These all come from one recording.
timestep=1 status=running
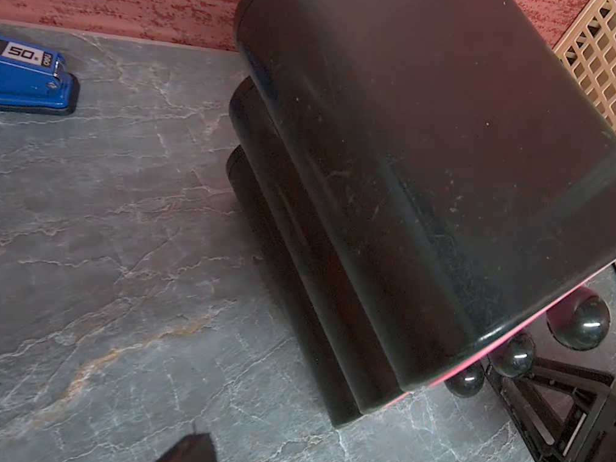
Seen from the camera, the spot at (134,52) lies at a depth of 40.7 cm.
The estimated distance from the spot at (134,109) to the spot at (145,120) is 1.3 cm.
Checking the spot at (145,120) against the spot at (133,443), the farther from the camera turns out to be the spot at (145,120).
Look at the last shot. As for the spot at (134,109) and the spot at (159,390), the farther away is the spot at (134,109).
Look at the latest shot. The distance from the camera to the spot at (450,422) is 30.2 cm.
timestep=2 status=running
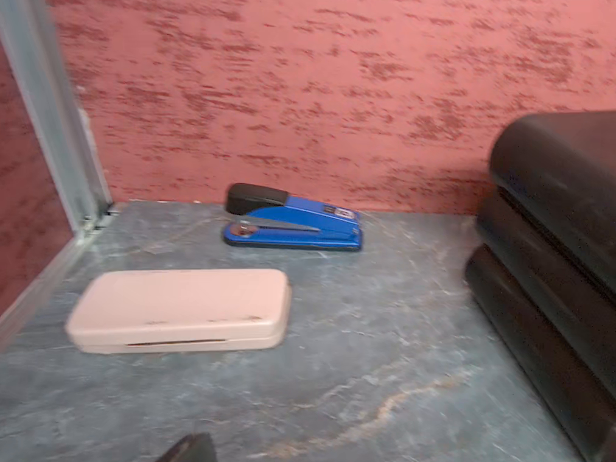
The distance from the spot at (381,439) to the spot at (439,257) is 21.9 cm.
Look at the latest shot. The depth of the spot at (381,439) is 30.4 cm.
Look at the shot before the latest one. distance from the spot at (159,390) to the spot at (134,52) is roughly 27.4 cm
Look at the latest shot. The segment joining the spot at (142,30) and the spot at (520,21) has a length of 41.6 cm.
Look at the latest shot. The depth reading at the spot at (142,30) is 49.4 cm.
